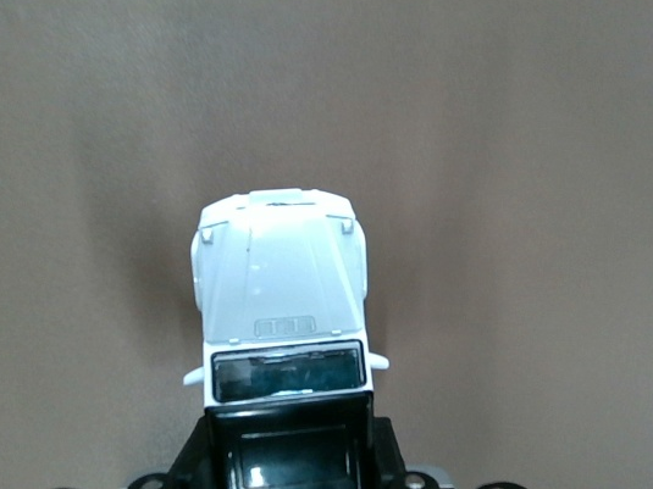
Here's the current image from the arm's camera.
**distance from camera to the white jeep toy @ (282, 318), in mm?**
127 mm

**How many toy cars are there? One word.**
One

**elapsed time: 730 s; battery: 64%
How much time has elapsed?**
730 s

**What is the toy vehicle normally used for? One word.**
Play

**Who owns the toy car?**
I can't tell from the photo who owns it.

**Which is further into the scene, the spot at pixel (394, 314) or the spot at pixel (233, 435)?**
The spot at pixel (394, 314)

